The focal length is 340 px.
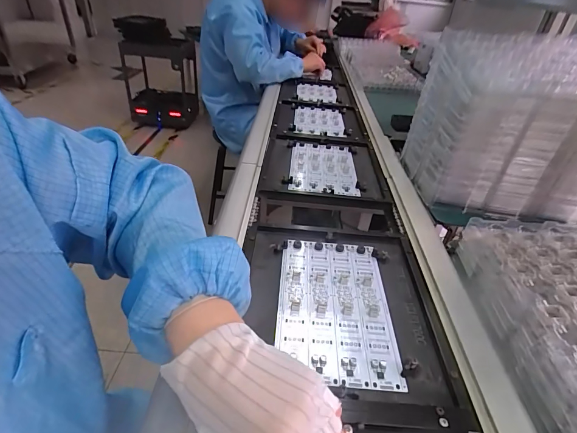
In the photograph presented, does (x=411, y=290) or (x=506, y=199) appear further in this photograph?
(x=506, y=199)

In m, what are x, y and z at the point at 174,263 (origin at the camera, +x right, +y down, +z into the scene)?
(-0.082, 0.034, 0.241)

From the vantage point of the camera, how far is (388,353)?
13.97 inches

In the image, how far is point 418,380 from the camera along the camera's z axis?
33.3cm

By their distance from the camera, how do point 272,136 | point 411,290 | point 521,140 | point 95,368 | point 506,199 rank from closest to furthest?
point 95,368
point 411,290
point 521,140
point 506,199
point 272,136

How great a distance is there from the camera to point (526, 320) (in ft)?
1.128

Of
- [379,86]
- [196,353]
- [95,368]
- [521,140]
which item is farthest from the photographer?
[379,86]

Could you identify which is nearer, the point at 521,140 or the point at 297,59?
the point at 521,140

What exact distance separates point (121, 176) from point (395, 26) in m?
2.361

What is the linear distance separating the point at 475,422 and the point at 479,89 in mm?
421

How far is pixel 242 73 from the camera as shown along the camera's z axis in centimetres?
118.8

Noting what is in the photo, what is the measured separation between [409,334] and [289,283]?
15.1cm

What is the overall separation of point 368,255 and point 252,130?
1026mm

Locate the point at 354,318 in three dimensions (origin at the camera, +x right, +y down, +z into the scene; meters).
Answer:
(0.076, 0.117, 0.388)

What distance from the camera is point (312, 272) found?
444 mm

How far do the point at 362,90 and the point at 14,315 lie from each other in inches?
47.56

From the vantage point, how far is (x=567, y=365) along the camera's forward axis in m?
0.295

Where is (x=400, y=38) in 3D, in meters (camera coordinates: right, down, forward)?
(0.737, -1.165, 2.210)

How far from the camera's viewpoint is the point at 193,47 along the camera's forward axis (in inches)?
100.82

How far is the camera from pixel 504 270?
387 millimetres

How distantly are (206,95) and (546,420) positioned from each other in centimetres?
147.1

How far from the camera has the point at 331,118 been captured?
0.957m

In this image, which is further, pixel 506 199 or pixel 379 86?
pixel 379 86
